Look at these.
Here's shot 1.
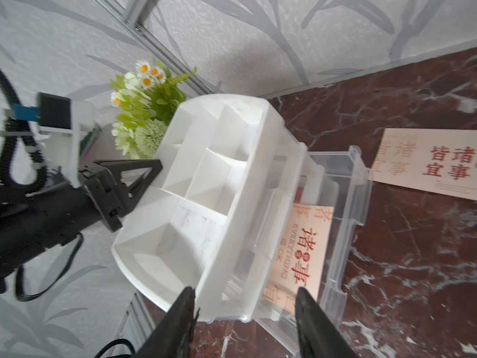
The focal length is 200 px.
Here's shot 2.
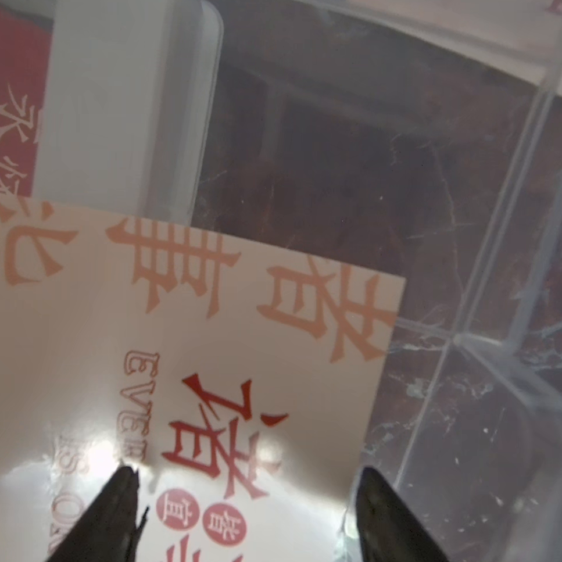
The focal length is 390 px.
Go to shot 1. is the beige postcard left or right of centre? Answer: right
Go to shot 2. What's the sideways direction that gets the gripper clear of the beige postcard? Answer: right
